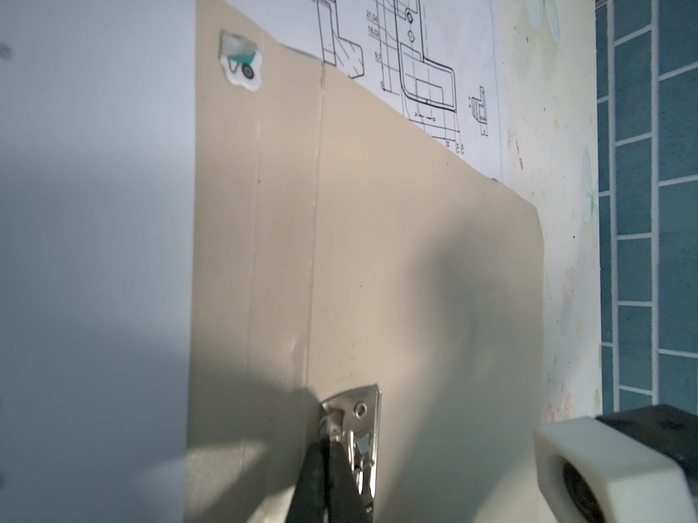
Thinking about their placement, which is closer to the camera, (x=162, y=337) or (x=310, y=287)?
(x=162, y=337)

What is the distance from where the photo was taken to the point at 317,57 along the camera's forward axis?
0.102 meters

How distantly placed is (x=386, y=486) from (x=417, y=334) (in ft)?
0.203

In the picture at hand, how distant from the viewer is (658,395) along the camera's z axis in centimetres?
46.5

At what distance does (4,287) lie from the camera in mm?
50

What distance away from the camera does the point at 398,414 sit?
0.414ft

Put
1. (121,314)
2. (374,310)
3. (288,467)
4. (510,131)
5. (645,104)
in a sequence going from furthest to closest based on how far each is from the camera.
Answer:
(645,104) > (510,131) > (374,310) > (288,467) > (121,314)

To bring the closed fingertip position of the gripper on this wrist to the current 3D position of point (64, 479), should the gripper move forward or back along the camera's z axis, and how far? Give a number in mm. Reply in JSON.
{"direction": "back", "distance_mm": 35}

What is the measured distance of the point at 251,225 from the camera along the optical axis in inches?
3.27

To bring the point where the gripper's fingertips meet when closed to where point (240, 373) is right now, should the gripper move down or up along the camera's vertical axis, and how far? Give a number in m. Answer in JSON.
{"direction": "up", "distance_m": 0.027}

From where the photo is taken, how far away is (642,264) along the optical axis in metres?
0.474

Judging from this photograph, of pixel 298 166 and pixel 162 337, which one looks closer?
pixel 162 337

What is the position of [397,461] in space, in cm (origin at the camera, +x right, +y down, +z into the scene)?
(2.1, 8.3, 12.6)

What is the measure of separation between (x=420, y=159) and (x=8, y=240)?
0.140m

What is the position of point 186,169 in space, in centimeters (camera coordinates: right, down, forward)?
(-4.1, -2.1, 7.2)

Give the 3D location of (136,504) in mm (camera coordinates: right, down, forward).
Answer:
(-51, 54, 62)

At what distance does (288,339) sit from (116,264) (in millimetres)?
50

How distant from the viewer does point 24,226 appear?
0.052 metres

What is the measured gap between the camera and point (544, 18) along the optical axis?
11.04 inches

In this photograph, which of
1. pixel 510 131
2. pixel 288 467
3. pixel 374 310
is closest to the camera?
pixel 288 467

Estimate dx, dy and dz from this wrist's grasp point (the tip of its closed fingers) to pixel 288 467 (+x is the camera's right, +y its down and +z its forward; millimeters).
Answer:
(-11, 6, 2)

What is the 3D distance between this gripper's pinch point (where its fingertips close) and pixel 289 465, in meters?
0.012

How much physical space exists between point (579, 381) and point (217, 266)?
44.2 centimetres

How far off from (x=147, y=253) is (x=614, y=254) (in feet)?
2.049

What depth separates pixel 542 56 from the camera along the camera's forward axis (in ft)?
0.900

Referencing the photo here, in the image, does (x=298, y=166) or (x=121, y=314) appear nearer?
(x=121, y=314)

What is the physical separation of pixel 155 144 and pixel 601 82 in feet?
2.070
